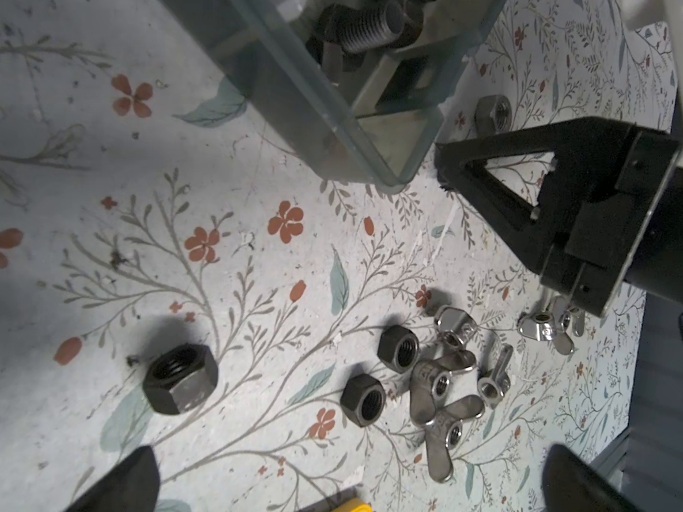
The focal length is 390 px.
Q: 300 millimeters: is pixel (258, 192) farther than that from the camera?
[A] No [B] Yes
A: A
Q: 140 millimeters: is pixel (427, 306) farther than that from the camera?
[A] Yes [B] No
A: A
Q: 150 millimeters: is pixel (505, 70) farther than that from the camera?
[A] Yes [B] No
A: A
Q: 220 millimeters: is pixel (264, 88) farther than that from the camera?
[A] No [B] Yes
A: A
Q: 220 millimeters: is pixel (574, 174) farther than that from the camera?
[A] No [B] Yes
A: A
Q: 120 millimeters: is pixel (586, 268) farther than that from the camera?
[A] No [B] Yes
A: B
